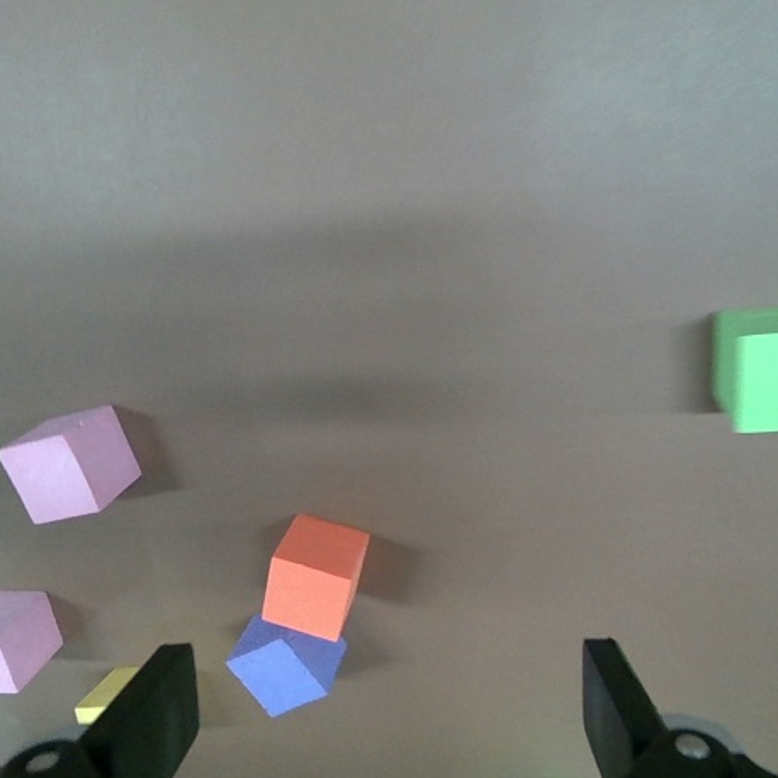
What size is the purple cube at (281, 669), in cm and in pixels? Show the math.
Actual size ≈ 8.2 cm
Edge pixels: (230, 656), (332, 683)
Apparent size = √((332 - 230)² + (683 - 656)²) = 106 px
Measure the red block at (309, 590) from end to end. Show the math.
Actual size ≈ 8.4 cm
Edge pixels: (298, 631), (328, 521)
Apparent size = √((328 - 298)² + (631 - 521)²) = 114 px
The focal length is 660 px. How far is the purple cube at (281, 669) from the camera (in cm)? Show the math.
Distance from the camera = focal length × actual size / apparent size = 660 × 8.2 / 106 = 51.1 cm
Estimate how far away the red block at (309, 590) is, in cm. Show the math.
Distance from the camera = focal length × actual size / apparent size = 660 × 8.4 / 114 = 48.6 cm
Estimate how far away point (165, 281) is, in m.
0.467
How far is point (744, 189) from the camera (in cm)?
39.3
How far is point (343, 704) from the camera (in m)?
0.590
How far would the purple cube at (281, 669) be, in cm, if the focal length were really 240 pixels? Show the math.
Distance from the camera = focal length × actual size / apparent size = 240 × 8.2 / 106 = 18.6 cm
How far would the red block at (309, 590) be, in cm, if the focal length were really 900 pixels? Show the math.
Distance from the camera = focal length × actual size / apparent size = 900 × 8.4 / 114 = 66.3 cm
